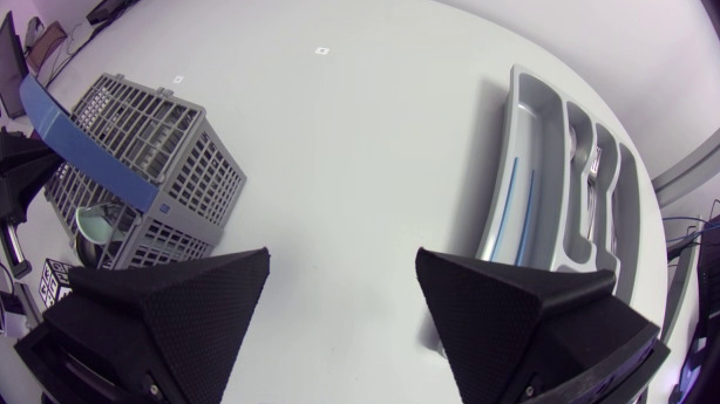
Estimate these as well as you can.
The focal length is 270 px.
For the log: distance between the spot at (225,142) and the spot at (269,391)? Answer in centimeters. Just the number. 27.7
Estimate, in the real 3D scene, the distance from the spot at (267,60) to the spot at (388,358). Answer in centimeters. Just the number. 40.1
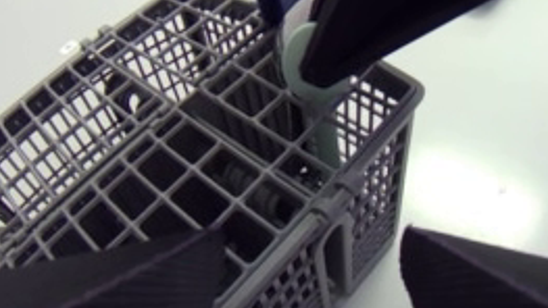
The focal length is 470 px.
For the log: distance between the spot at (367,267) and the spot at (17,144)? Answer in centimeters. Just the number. 18.1
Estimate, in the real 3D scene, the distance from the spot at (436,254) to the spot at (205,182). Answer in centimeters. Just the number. 9.0
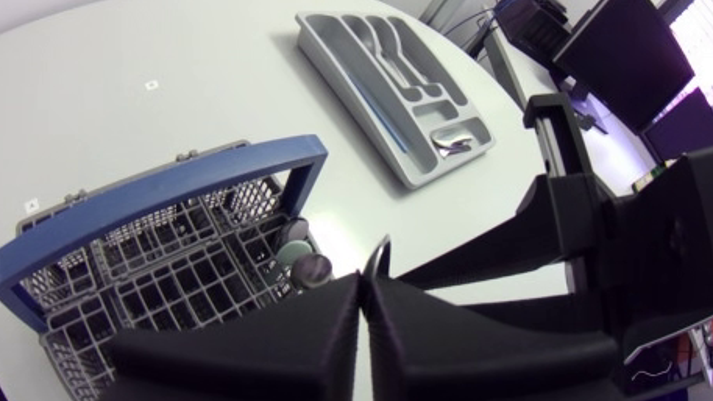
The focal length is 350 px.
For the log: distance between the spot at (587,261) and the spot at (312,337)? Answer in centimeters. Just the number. 11.1
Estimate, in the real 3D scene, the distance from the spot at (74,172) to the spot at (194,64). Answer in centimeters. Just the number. 24.4
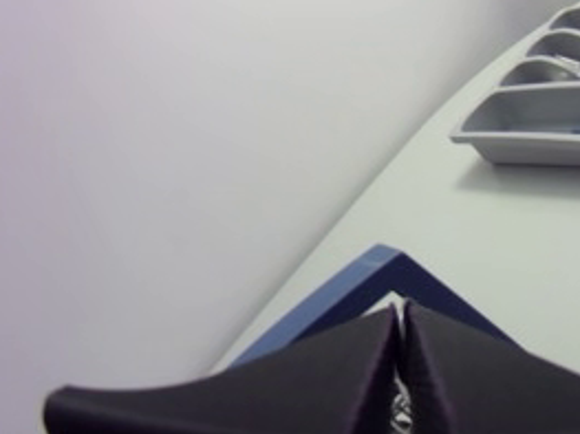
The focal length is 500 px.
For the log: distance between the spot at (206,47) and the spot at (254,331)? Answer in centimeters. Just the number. 41.0
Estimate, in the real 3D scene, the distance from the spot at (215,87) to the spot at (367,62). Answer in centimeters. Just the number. 25.8
